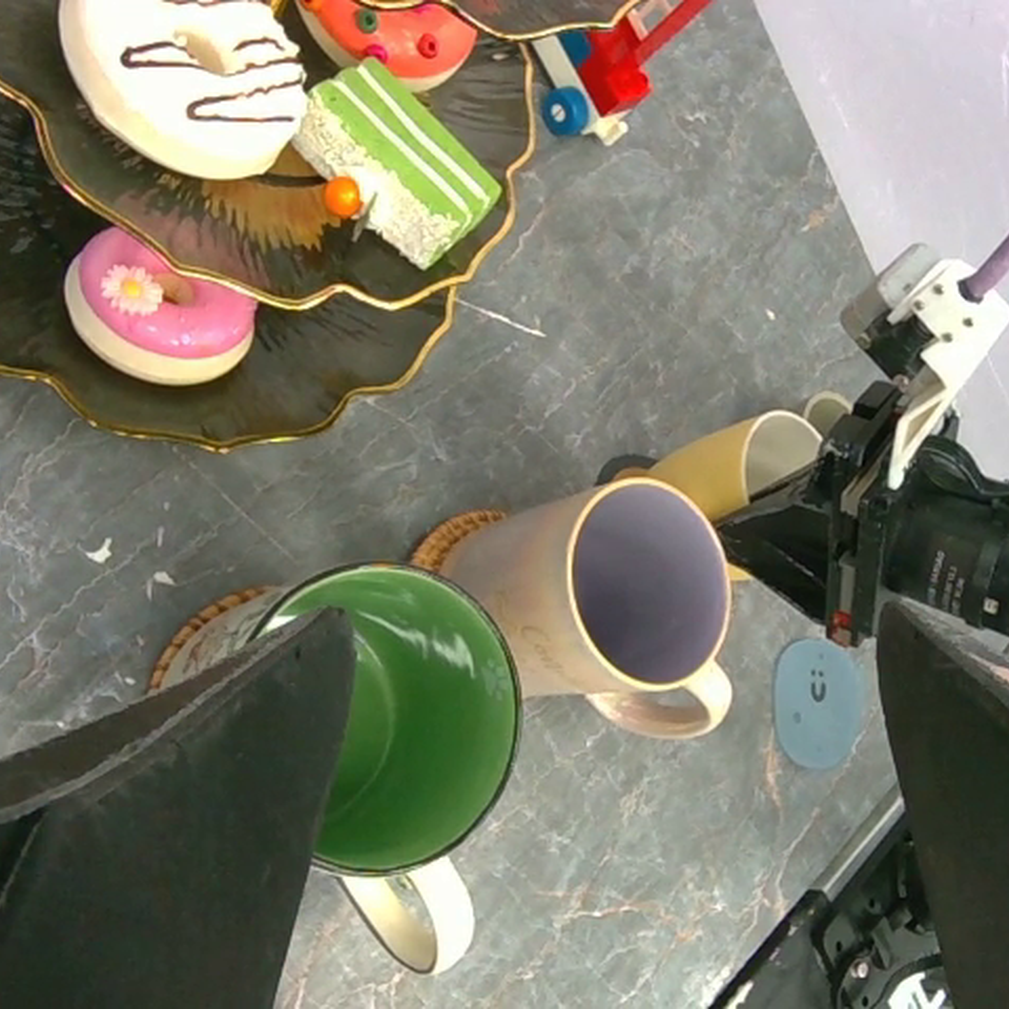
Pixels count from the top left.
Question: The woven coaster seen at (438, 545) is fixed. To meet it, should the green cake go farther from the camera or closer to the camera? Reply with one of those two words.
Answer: Farther.

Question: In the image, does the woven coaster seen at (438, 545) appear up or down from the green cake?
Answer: Down.

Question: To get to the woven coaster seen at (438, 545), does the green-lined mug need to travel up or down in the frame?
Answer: Up.

